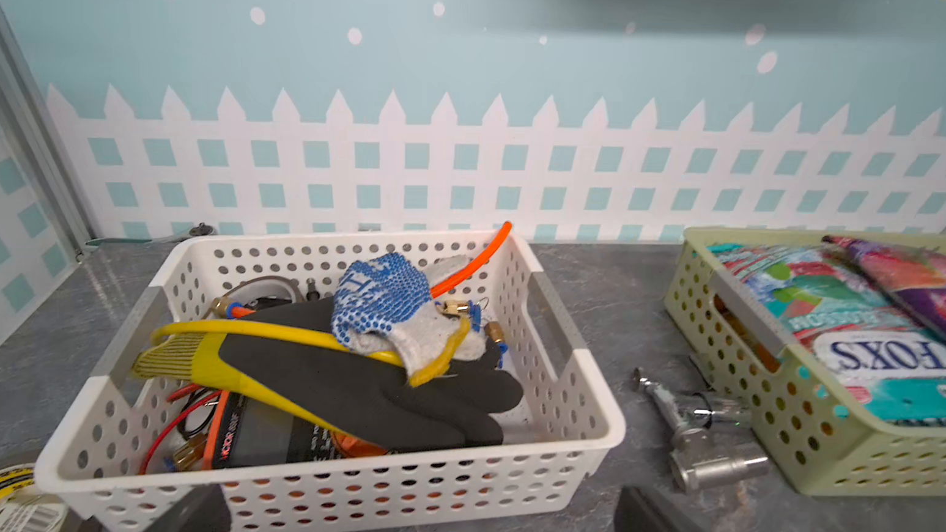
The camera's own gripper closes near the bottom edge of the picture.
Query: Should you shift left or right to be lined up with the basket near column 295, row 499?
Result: Left
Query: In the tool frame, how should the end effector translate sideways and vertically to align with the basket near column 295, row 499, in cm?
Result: Left 6.3 centimetres; down 10.7 centimetres
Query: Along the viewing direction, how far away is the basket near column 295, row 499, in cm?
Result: About 21.7 centimetres
